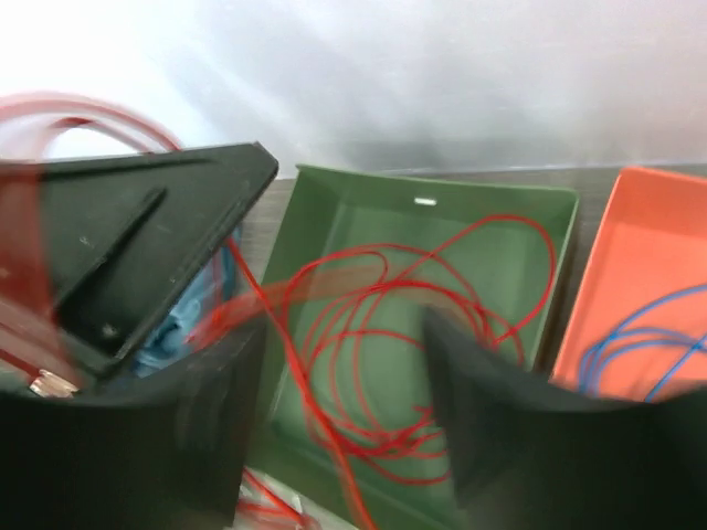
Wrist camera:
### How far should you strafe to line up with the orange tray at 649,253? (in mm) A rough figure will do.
right: 169

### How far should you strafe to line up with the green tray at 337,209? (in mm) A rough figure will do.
left: 12

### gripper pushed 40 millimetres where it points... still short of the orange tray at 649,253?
Yes.

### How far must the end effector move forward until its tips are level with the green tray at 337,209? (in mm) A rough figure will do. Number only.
176

